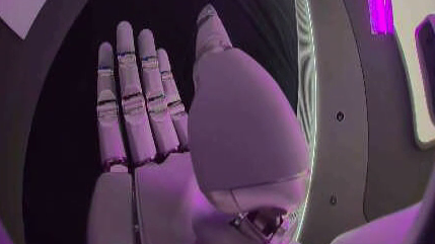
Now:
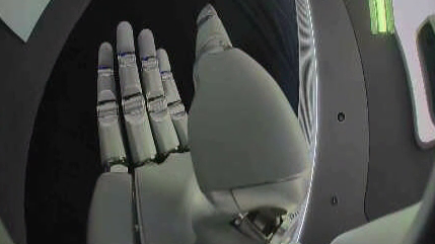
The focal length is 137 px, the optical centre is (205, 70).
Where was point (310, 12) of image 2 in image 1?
[309, 10]
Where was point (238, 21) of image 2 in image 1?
[238, 21]
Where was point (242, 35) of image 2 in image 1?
[242, 36]
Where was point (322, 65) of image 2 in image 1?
[322, 65]
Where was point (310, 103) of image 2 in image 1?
[309, 103]
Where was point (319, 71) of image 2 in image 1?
[319, 72]
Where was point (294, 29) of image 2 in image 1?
[293, 29]
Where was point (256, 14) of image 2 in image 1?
[255, 14]
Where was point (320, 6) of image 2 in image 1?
[320, 6]
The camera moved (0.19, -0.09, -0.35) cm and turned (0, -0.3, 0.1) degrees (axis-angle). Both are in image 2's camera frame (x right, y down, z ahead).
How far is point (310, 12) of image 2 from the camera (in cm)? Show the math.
Match in image 1: (309, 10)
Lens distortion: too large to triangulate
Depth by eye ≈ 174.7 cm
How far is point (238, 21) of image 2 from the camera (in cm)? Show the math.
Match in image 1: (238, 21)
Lens distortion: too large to triangulate
Depth by eye ≈ 103.5 cm
